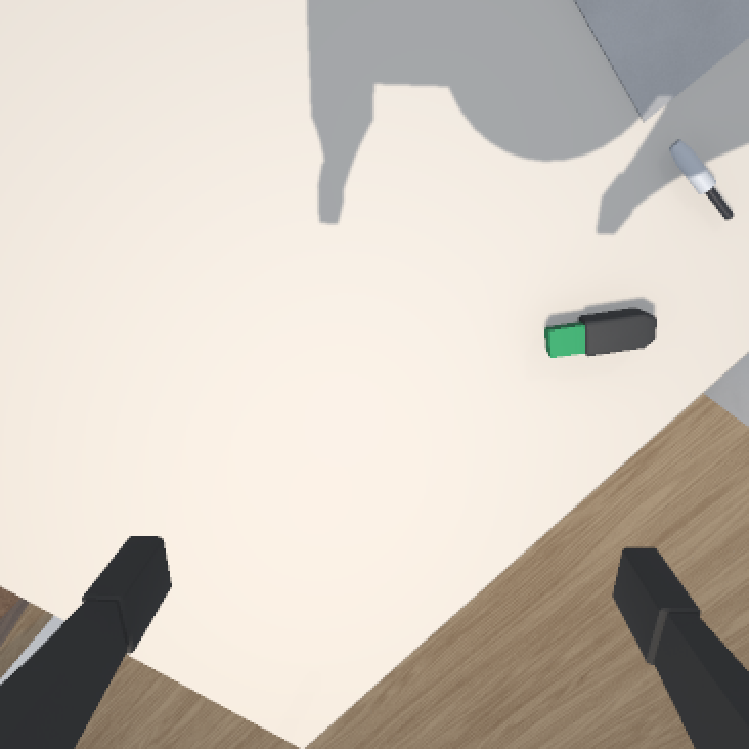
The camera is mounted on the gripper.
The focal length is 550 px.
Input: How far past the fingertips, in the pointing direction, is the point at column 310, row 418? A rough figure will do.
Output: around 7 inches
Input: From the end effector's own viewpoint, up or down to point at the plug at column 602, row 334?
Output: up
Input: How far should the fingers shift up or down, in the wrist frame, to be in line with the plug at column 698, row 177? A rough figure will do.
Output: 3 inches up
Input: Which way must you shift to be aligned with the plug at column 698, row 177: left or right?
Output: right
